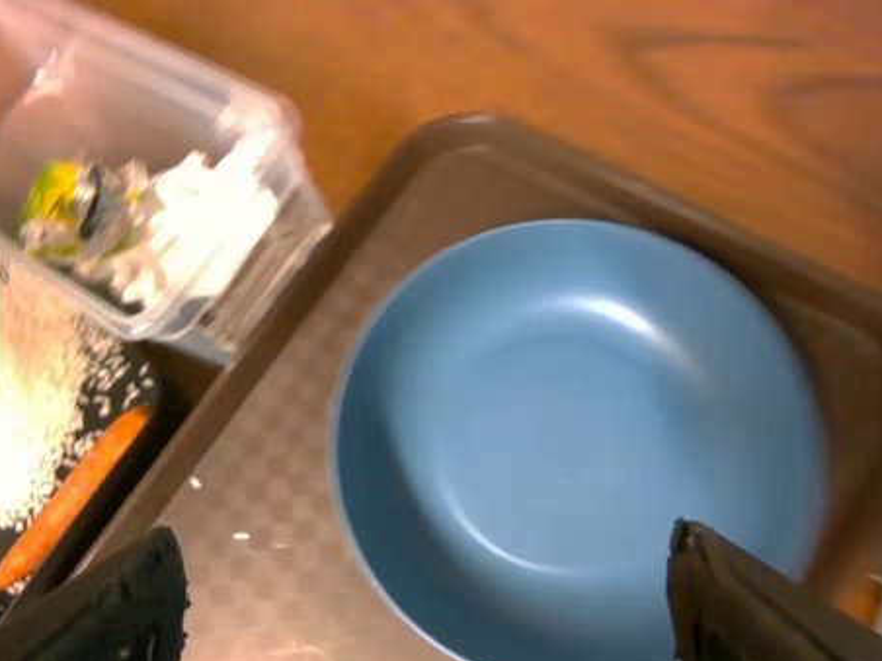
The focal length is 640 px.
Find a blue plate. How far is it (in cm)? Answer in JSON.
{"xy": [576, 406], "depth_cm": 31.6}
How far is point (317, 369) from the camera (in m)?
0.355
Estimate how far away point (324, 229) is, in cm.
36.4
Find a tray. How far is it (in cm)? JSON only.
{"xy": [293, 630], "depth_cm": 31.5}
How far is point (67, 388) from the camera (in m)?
0.385
